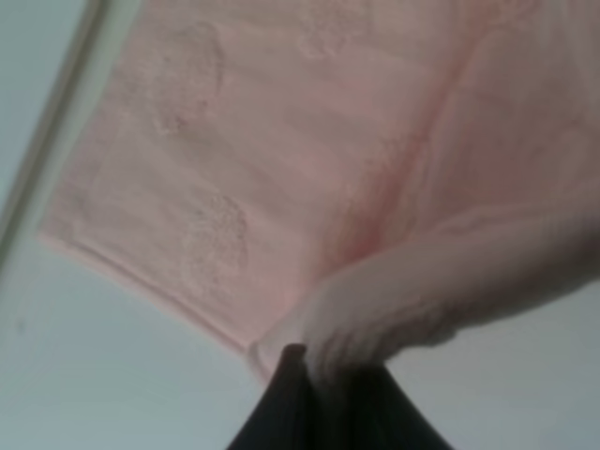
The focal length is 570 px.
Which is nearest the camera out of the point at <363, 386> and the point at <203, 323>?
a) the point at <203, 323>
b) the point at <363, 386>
b

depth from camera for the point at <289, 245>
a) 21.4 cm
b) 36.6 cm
a

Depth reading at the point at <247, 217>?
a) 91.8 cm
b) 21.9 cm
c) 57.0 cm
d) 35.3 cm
b

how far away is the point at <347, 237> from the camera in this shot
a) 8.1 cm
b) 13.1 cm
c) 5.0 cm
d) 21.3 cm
d

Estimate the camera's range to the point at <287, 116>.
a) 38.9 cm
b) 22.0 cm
b

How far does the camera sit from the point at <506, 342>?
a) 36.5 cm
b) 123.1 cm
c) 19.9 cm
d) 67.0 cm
c

